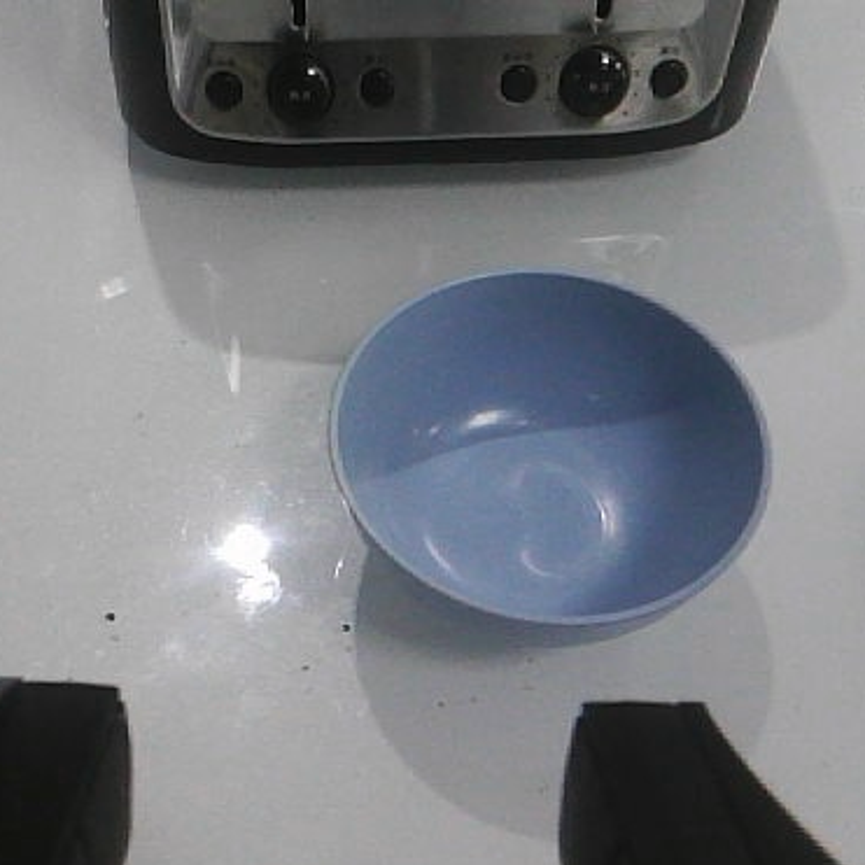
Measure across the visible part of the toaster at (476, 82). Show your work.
Real size ≈ 25.3 cm
Edges: (117, 82), (754, 82)
Size in the image = 754 - 117 = 637 px
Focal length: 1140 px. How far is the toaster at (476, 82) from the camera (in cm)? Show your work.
Depth = focal length × real size / size in the image = 1140 × 25.3 / 637 = 45.3 cm
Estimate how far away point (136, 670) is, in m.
0.366
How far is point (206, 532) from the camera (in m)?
0.394
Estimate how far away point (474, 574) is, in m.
0.382
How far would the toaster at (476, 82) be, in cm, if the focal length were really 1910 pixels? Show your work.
Depth = focal length × real size / size in the image = 1910 × 25.3 / 637 = 75.9 cm
